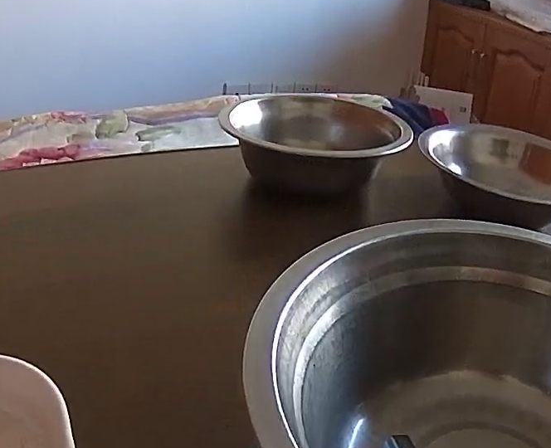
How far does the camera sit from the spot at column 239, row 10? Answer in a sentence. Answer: Along the camera's viewing axis, the spot at column 239, row 10 is 207 centimetres out.
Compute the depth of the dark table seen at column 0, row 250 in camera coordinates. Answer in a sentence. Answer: Seen from the camera, the dark table seen at column 0, row 250 lies at a depth of 33 centimetres.
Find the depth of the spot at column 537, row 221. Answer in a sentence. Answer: From where the picture was taken, the spot at column 537, row 221 is about 37 centimetres away.
